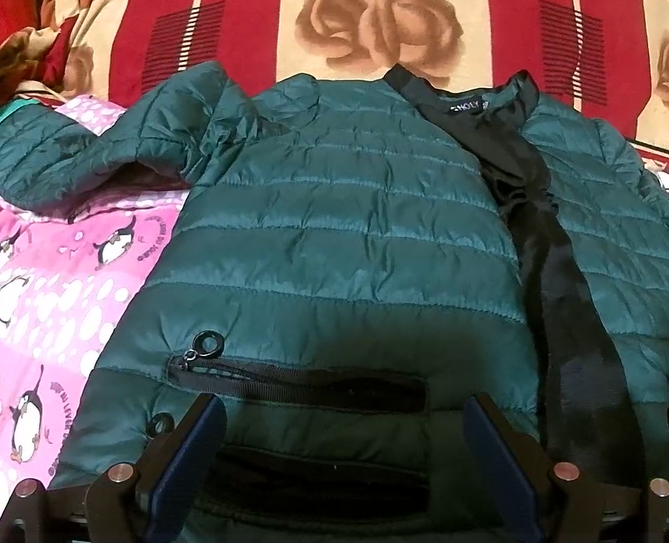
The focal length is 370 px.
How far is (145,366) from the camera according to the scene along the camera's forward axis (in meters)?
0.145

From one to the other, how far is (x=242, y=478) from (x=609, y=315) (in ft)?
0.671

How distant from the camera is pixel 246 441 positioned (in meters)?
0.126

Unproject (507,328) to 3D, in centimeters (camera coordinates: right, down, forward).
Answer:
(8.2, 2.6, 15.8)

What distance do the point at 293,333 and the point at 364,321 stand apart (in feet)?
0.106

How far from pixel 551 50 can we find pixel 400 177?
32.7 cm

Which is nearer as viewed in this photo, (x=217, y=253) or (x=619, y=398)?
(x=619, y=398)

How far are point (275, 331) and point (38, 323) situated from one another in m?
0.180

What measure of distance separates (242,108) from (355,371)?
229 millimetres

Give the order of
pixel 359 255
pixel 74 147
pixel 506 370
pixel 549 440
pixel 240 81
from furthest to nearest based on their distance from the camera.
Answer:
1. pixel 240 81
2. pixel 74 147
3. pixel 359 255
4. pixel 506 370
5. pixel 549 440

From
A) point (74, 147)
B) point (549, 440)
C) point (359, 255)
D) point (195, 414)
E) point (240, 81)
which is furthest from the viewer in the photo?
point (240, 81)

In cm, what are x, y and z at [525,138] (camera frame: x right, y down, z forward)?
(20.0, -14.4, 32.9)

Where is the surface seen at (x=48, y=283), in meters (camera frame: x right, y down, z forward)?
(-0.216, 0.004, 0.213)

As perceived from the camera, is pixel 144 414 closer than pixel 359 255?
Yes

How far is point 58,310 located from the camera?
193mm

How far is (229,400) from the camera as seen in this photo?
13.8 cm

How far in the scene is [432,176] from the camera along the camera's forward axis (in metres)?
0.249

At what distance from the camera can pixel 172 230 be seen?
217 mm

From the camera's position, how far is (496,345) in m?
0.150

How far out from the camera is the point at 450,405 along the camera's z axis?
13.2cm

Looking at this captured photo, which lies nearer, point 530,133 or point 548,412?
point 548,412

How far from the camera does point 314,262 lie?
186mm

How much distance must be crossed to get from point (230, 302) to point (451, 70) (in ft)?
1.229
